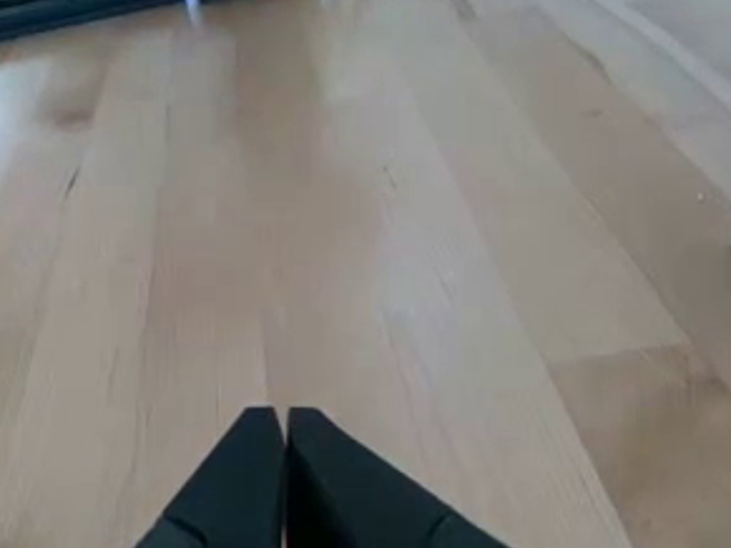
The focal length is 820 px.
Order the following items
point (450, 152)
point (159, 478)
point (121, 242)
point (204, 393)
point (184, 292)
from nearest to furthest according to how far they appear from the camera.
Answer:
point (159, 478) < point (204, 393) < point (184, 292) < point (121, 242) < point (450, 152)

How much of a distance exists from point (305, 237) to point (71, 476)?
0.497 ft

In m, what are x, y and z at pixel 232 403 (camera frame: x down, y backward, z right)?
(0.045, -0.282, -0.047)

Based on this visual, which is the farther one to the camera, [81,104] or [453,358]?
[81,104]

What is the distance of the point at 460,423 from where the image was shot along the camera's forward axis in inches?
10.44

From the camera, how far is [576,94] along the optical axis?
44.1 cm

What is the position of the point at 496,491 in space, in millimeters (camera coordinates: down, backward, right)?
(63, -243, 37)

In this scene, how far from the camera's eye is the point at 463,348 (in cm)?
29.4

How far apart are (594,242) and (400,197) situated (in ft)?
0.284

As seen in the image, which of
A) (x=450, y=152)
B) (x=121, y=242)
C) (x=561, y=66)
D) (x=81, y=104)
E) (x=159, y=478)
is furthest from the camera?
(x=81, y=104)

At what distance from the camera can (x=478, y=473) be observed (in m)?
0.249

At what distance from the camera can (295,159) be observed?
1.384 feet

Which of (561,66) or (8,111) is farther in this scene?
(8,111)

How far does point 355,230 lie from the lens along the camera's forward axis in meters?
0.363

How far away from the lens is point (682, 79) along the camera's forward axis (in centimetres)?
44.1

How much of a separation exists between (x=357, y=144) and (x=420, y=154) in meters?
0.036

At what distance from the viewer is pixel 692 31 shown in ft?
1.584

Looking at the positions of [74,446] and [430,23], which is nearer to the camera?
[74,446]

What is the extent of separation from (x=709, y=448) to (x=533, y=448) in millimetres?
47

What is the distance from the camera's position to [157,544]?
0.065 m

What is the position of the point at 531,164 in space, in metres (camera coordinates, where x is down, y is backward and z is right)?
(-0.049, -0.391, 0.072)

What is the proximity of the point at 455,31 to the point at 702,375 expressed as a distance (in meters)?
0.320

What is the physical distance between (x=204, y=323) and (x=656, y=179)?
0.198m
